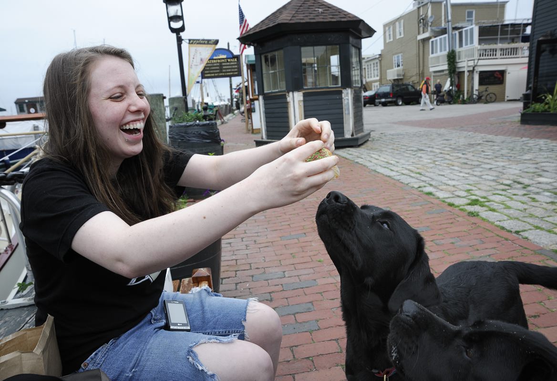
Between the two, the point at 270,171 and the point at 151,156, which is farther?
the point at 151,156

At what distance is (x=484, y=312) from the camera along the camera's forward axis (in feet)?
7.47

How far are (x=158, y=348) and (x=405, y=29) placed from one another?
161 feet

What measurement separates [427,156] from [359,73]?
4453 millimetres

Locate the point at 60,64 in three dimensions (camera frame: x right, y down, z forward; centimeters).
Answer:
(-100, -58, 182)

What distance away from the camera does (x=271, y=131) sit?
13.0 m

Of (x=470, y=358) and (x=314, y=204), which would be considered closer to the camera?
(x=470, y=358)

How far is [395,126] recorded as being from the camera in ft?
56.4

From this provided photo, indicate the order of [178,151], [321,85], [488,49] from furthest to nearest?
[488,49] → [321,85] → [178,151]

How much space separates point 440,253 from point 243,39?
399 inches

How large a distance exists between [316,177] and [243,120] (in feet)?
82.3

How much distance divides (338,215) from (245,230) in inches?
159

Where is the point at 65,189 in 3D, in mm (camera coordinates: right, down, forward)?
(-849, -4, 1579)

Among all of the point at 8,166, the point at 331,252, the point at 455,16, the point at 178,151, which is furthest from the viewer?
the point at 455,16

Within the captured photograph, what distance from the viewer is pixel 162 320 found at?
78.4 inches

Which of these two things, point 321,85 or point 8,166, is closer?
point 8,166

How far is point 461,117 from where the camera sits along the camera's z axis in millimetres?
18984

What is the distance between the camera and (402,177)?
309 inches

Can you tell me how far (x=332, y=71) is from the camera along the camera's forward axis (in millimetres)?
11703

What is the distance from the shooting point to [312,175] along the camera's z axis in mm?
1488

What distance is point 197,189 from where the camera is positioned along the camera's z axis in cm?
696

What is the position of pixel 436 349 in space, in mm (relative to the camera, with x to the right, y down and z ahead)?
(671, 678, 1687)

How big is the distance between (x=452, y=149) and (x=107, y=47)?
9.96 meters
